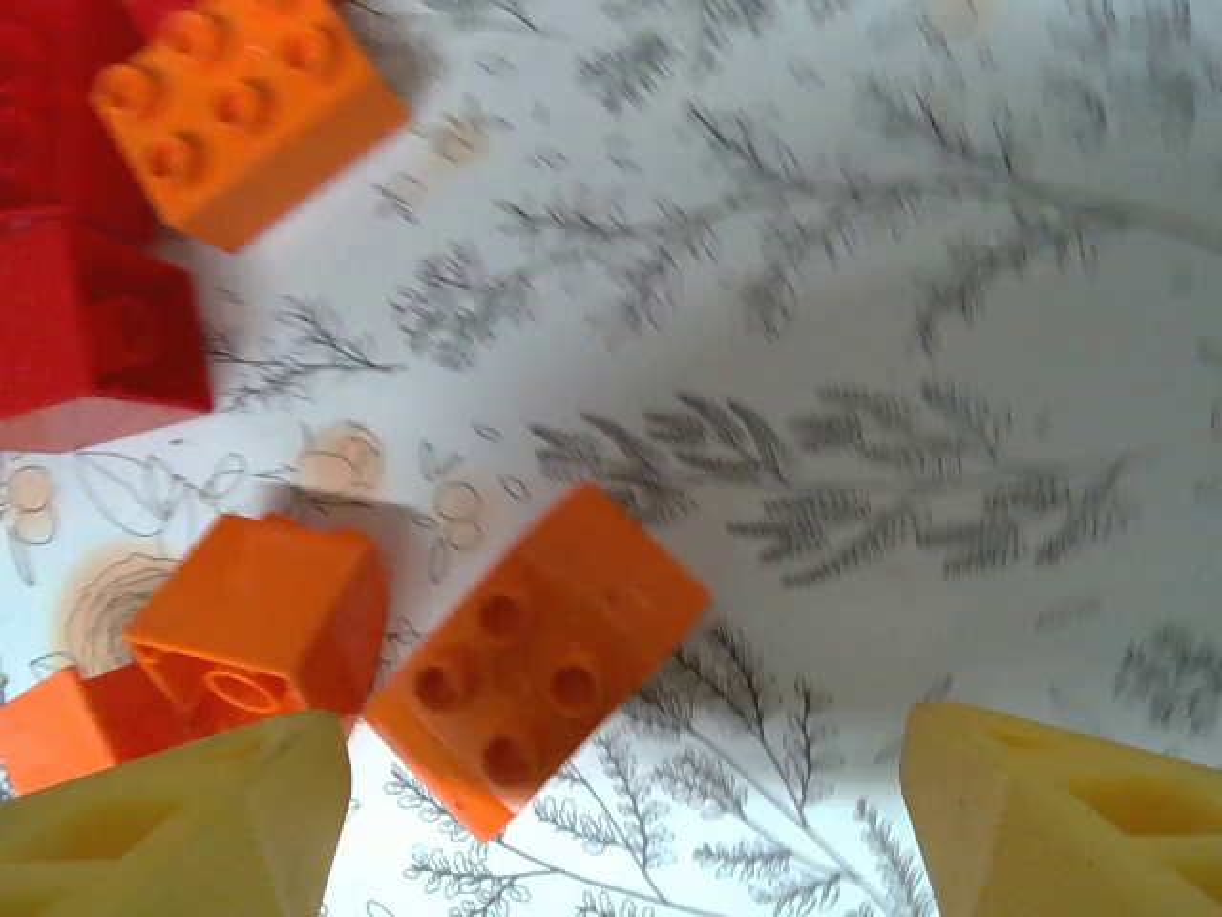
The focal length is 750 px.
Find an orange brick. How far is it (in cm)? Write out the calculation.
Position in the image: (535, 660)
Opposite edges: (420, 777), (652, 537)
Size in pixels = sqrt((652 - 420)^2 + (777 - 537)^2) = 334 px
Real size: about 5.8 cm
Distance = focal length * real size / size in pixels = 750 * 5.8 / 334 = 13.0 cm
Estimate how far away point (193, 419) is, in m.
0.156
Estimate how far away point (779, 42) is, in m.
0.141
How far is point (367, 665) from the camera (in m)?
0.143
